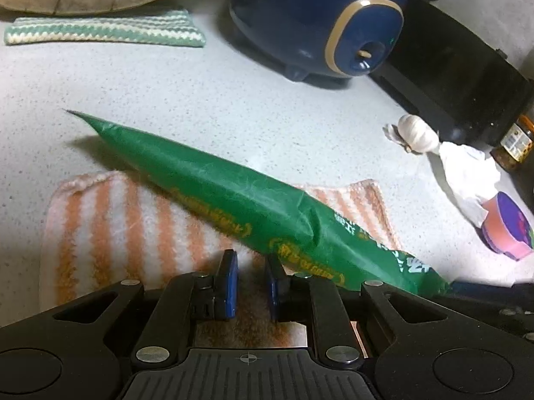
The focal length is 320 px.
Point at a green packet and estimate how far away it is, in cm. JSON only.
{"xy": [257, 209], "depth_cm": 14.8}
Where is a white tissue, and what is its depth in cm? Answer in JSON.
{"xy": [472, 174], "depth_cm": 33.8}
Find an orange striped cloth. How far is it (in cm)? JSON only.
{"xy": [111, 226], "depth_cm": 16.3}
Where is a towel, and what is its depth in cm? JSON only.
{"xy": [163, 26], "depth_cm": 34.8}
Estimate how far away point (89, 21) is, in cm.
31.1
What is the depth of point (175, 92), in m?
0.28
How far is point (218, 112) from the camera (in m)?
0.28
